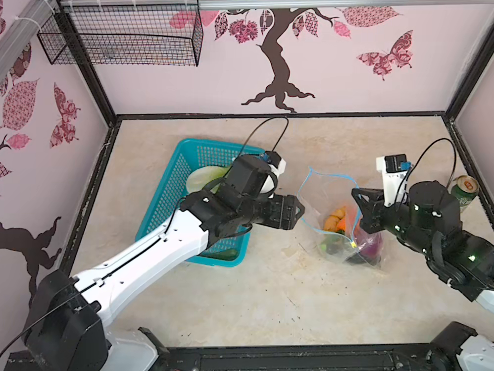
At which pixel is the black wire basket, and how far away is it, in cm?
(89, 26), 96.5 cm
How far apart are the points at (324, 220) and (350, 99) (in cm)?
48.9
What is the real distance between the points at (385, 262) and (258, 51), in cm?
69.9
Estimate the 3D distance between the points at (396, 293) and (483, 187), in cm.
48.7
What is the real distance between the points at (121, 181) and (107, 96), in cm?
31.3
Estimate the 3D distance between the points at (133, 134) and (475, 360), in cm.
108.6
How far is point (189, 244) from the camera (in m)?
0.521
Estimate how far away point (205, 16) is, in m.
1.006
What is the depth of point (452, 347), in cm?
64.9
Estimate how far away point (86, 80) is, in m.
1.116
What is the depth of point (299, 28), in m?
1.042
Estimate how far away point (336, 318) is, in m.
0.837
